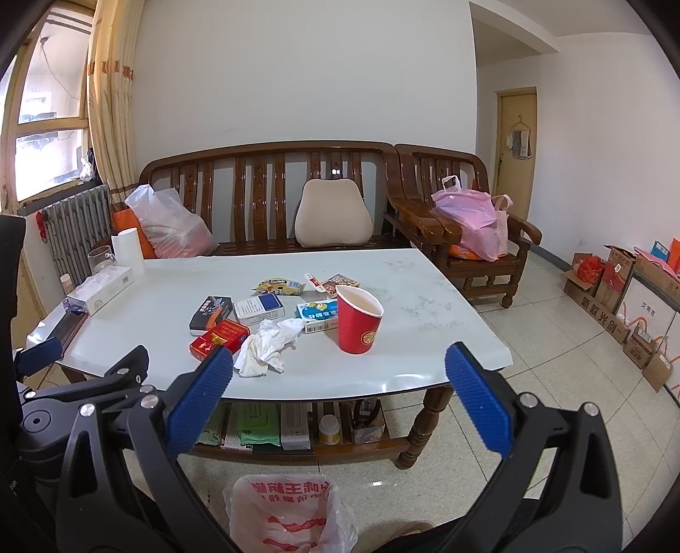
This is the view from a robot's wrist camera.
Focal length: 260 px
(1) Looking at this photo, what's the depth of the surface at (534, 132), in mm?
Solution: The surface at (534, 132) sits about 2046 millimetres away.
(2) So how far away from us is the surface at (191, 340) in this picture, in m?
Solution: About 0.383 metres.
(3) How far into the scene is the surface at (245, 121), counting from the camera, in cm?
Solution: Roughly 134.9 centimetres from the viewpoint.
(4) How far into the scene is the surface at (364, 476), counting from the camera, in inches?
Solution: It's roughly 23.4 inches from the lens.
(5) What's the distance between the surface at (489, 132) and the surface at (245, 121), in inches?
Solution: That's roughly 126.7 inches.
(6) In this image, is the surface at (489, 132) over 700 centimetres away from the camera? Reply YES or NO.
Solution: NO.
